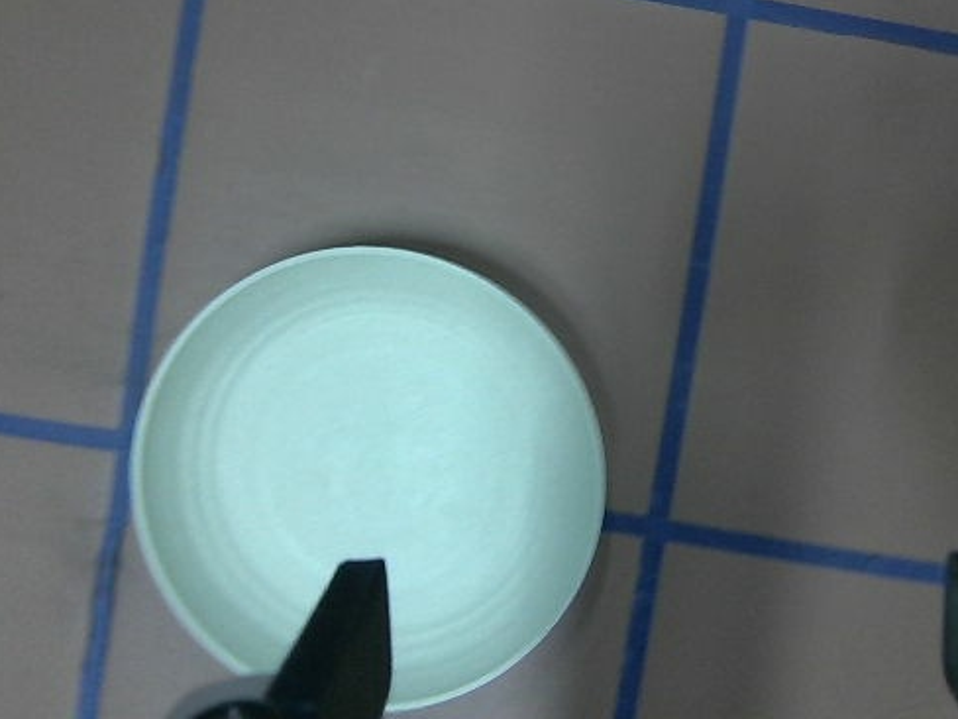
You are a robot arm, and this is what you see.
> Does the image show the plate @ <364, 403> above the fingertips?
yes
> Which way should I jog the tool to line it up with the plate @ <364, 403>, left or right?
left
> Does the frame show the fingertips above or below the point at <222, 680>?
above
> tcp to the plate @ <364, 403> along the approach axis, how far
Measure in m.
roughly 0.246m
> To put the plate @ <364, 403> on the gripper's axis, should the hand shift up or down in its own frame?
down
